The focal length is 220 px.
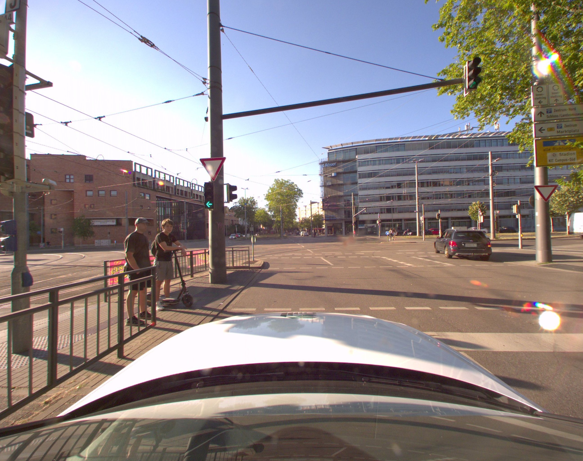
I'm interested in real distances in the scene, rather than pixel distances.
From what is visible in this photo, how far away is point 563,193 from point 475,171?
3599cm

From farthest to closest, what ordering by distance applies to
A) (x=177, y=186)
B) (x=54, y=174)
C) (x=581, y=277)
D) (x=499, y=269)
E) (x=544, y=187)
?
(x=177, y=186) > (x=54, y=174) > (x=544, y=187) > (x=499, y=269) > (x=581, y=277)

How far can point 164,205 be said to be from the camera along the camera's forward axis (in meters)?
62.7

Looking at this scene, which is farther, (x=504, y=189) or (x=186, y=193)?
(x=186, y=193)

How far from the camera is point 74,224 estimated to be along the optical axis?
5283 cm

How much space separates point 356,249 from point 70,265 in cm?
1959

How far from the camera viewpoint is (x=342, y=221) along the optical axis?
204 ft

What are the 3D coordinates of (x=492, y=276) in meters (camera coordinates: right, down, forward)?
(6.50, 1.55, 7.19)

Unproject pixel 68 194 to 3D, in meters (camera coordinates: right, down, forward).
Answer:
(-54.43, -8.20, 52.32)

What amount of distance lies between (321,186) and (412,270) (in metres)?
57.5

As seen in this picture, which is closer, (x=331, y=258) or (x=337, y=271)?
(x=337, y=271)

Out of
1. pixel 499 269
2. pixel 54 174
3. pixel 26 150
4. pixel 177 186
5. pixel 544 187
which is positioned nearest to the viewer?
pixel 26 150

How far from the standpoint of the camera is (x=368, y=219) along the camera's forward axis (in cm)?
5897

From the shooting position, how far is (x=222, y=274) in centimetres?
691

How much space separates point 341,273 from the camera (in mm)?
8082

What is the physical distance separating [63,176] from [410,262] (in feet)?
240

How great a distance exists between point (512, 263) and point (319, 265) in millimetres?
8572

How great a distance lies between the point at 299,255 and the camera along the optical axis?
48.6 feet

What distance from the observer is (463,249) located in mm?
10823

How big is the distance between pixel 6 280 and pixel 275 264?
1110 cm

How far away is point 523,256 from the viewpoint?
38.1 ft

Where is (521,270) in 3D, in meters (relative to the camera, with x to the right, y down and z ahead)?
(8.32, 1.52, 8.05)

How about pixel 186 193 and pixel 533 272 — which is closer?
pixel 533 272
